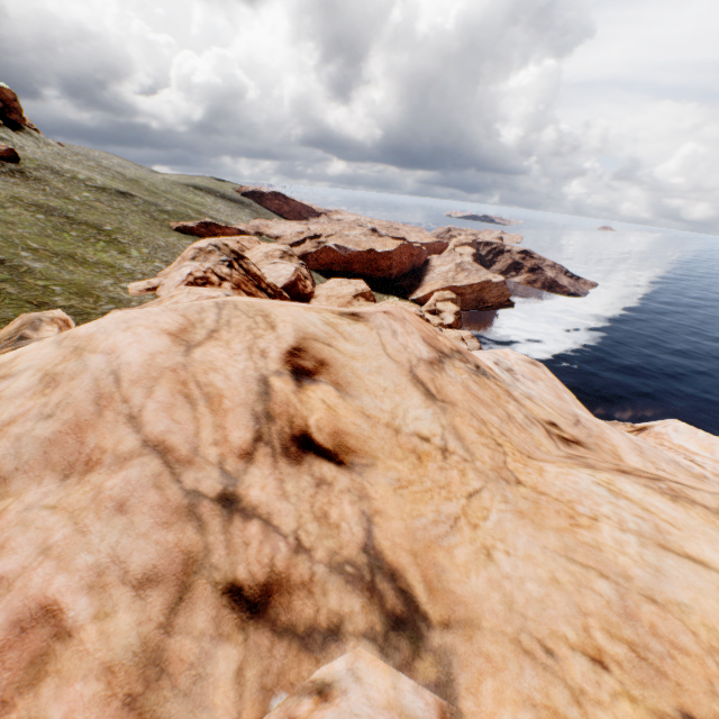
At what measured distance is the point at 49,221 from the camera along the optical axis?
4597 cm

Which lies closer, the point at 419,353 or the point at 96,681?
the point at 96,681

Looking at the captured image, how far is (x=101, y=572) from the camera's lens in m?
2.91

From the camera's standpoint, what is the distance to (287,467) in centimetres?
424

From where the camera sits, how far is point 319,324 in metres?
7.09

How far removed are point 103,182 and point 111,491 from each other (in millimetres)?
84410

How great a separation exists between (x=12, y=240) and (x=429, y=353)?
47.4 metres

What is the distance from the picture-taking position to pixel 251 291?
4491cm

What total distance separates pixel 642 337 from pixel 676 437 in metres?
79.4

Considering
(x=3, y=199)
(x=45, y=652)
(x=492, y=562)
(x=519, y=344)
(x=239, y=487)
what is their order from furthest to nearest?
(x=519, y=344)
(x=3, y=199)
(x=492, y=562)
(x=239, y=487)
(x=45, y=652)

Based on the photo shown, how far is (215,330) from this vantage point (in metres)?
5.68

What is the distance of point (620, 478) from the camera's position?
6.40 m

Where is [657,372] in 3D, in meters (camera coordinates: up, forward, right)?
(-2.28, 63.31, 52.53)

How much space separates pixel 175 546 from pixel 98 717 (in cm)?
107

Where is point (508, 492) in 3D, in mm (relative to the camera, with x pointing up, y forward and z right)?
(-1964, 5305, 2196)

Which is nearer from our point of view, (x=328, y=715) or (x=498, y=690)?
(x=328, y=715)

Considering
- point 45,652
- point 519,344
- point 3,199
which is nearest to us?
point 45,652

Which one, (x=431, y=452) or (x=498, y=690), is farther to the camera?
(x=431, y=452)

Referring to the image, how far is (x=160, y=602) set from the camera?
283 centimetres

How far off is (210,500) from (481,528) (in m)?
3.20

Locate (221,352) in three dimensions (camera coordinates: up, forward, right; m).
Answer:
(0.11, 5.37, -2.05)

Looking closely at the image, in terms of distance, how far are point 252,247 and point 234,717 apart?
71320 millimetres

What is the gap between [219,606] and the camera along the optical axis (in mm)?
2883
